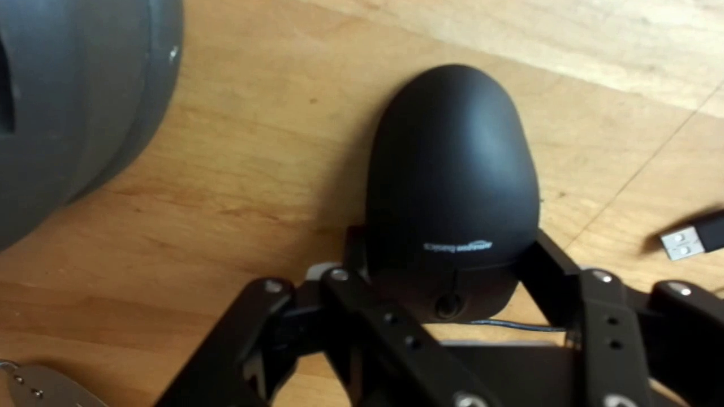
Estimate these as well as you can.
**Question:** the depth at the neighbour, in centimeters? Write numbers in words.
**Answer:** can't see any neighbour

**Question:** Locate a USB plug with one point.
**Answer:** 684,242

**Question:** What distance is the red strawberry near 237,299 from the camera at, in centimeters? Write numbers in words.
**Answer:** not in frame

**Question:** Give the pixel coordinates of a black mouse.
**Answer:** 452,169

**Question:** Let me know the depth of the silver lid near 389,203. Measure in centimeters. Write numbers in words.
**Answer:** silver lid not found

